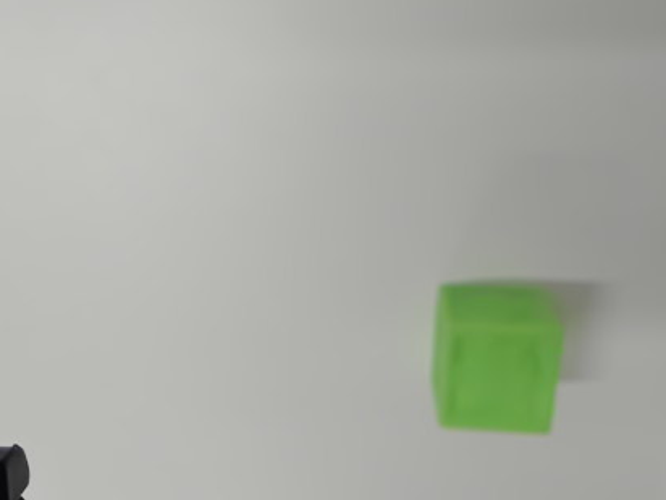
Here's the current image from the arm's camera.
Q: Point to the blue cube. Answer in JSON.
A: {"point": null}
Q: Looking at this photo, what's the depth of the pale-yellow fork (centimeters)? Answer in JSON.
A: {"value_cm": null}
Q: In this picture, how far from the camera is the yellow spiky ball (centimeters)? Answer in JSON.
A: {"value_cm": null}
